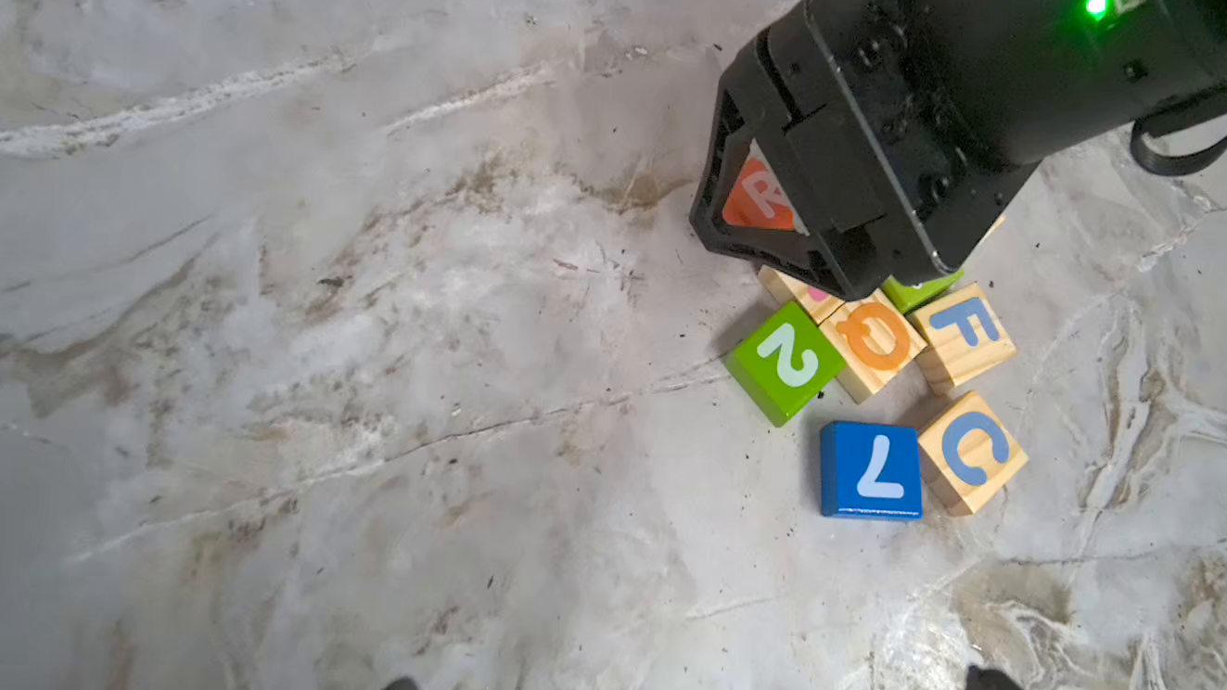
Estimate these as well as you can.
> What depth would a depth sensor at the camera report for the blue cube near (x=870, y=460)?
20.8 cm
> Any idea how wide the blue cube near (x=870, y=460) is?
3.3 cm
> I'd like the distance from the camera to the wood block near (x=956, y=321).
23.0 cm
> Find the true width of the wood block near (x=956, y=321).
3.3 cm
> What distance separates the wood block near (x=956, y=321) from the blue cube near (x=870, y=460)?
6.2 cm
